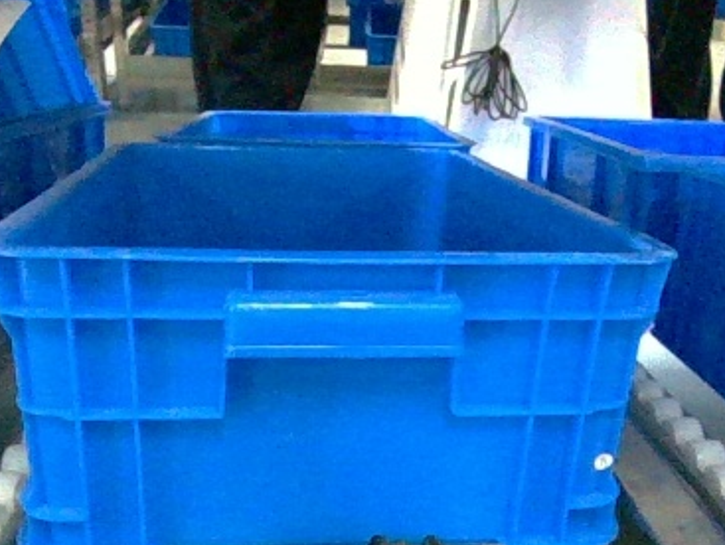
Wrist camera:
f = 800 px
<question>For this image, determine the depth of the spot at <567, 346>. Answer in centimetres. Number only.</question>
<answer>38.0</answer>
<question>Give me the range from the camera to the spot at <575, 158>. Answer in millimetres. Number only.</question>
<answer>997</answer>
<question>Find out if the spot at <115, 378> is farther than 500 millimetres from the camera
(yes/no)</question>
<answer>no</answer>
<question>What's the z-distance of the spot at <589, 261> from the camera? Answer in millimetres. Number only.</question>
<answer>364</answer>
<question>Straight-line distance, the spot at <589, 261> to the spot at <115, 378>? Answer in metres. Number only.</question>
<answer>0.220</answer>
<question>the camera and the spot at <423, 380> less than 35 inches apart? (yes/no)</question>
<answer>yes</answer>
